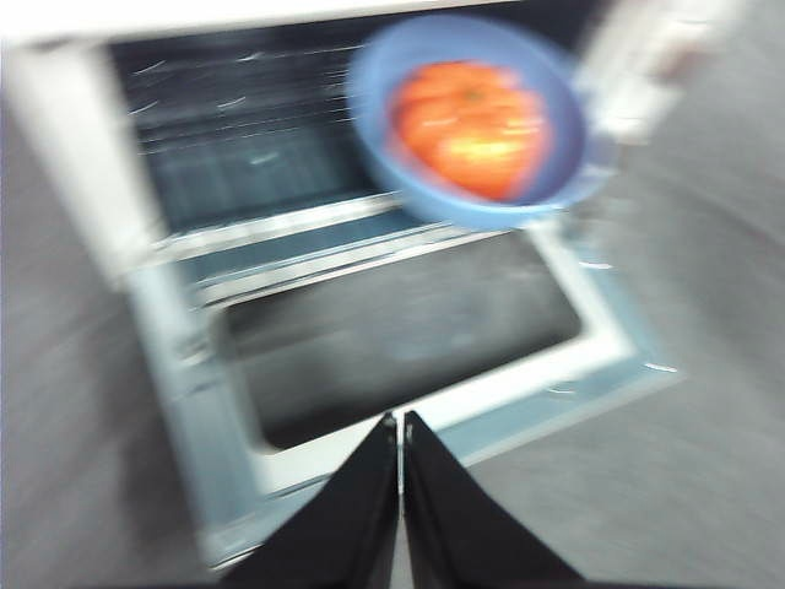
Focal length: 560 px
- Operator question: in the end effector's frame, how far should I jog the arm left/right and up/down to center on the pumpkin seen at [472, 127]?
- Right by 3.8 centimetres; up by 5.1 centimetres
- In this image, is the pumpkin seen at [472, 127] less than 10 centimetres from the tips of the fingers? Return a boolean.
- False
